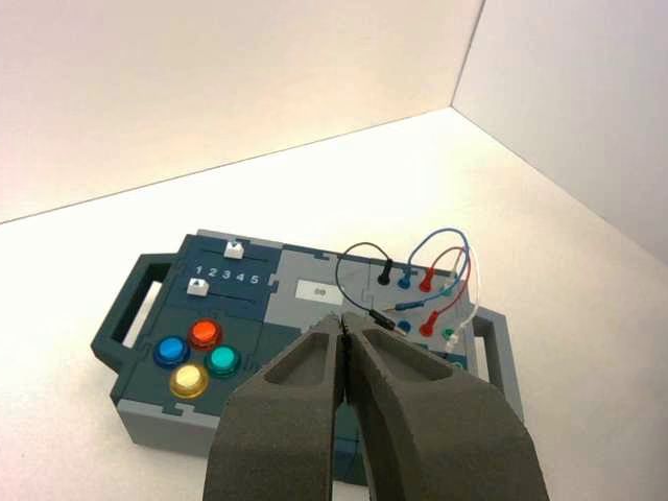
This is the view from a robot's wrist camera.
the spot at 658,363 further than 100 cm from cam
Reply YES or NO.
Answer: NO.
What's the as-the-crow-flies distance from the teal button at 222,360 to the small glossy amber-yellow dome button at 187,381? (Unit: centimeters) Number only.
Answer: 3.5
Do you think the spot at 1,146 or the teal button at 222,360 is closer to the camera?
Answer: teal button at 222,360
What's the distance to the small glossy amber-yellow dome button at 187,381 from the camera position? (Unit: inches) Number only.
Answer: 14.8
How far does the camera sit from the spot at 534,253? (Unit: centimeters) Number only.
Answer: 68.2
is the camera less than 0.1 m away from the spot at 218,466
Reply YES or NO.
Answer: YES.
